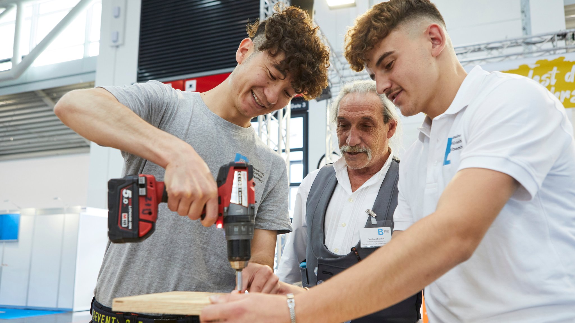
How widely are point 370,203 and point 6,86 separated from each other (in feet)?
41.0

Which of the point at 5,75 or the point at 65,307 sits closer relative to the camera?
the point at 65,307

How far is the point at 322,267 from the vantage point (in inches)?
78.5

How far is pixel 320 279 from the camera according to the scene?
78.7 inches

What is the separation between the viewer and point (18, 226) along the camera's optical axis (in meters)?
7.98

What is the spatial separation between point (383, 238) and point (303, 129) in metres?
6.98

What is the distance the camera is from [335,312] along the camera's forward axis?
81 cm

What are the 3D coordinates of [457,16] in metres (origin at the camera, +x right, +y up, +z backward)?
(3.38, 2.88, -8.19)

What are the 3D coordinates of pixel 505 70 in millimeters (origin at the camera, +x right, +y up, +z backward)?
(2909, 1217, -5500)

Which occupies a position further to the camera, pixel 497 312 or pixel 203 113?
pixel 203 113

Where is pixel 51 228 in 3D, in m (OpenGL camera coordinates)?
(-4.34, -1.22, -7.58)

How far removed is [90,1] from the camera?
33.9ft

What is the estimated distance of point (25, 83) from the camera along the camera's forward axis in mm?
11148

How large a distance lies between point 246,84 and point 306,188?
1.07m

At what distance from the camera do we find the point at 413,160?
58.7 inches

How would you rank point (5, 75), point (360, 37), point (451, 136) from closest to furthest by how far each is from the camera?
point (451, 136)
point (360, 37)
point (5, 75)

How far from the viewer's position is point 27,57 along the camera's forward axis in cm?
1026

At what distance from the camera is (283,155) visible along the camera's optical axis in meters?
7.86

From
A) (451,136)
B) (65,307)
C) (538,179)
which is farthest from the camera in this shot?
(65,307)

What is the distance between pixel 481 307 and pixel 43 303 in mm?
8275

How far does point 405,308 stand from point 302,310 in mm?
1155

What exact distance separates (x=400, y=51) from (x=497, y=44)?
25.8ft
